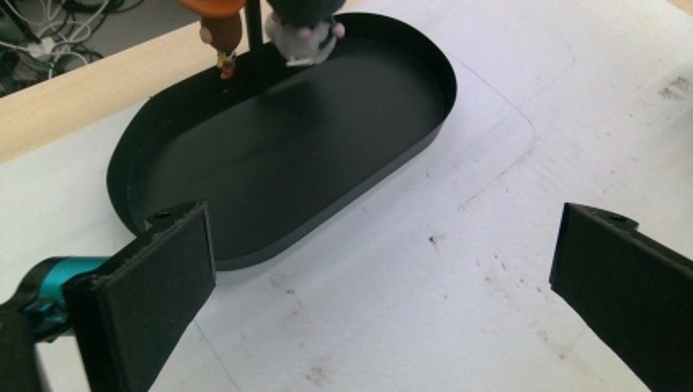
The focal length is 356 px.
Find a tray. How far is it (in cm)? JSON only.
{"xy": [270, 164], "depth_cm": 28.7}
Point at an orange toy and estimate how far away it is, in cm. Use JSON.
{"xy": [219, 25], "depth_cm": 20.5}
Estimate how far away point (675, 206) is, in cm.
31.8
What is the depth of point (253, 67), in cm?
30.3
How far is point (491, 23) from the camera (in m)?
0.399
